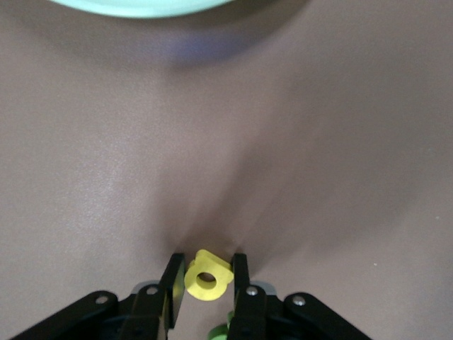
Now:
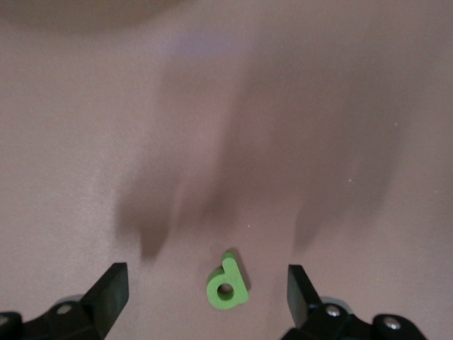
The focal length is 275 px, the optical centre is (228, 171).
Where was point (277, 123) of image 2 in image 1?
[312, 196]
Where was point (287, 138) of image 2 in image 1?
[320, 212]
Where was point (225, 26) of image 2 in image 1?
[280, 86]
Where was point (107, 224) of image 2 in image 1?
[116, 264]
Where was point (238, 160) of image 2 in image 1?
[264, 226]
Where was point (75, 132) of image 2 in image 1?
[99, 168]
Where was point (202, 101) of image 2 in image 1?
[238, 160]
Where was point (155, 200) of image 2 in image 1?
[170, 250]
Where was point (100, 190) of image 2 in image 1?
[115, 230]
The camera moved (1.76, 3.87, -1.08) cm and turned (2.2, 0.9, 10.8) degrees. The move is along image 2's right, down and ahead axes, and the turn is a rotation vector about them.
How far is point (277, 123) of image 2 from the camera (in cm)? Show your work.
Same point in image 1: (312, 196)
Lens distortion: small
Corrected for the turn = (312, 196) rotated by (-2.2, -0.9, -10.8) degrees = (312, 191)
Disparity in y = 191 - 123 = 68 px
Pixels from centre = 191 - 171 = 20 px
Depth = (focal length · move down - pixels from centre · move ahead) / disparity = (275 · 3.87 - 20 · (-1.08)) / 68 = (1064.25 - (-21.6)) / 68 = 1085.85 / 68 = 16.0 cm
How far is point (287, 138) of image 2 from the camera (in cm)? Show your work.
Same point in image 1: (320, 212)
Lens distortion: small
Corrected for the turn = (320, 212) rotated by (-2.2, -0.9, -10.8) degrees = (323, 205)
Disparity in y = 205 - 138 = 67 px
Pixels from centre = 205 - 171 = 34 px
Depth = (focal length · move down - pixels from centre · move ahead) / disparity = (275 · 3.87 - 34 · (-1.08)) / 67 = (1064.25 - (-36.72)) / 67 = 1100.97 / 67 = 16.4 cm
